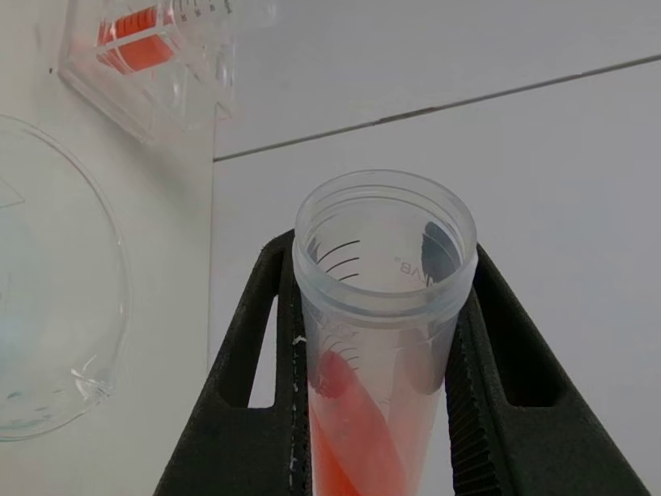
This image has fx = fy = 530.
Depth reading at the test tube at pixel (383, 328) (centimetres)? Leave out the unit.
9.2

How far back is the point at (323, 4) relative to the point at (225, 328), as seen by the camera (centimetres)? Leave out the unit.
8.5

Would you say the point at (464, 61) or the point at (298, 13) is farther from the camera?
point at (298, 13)

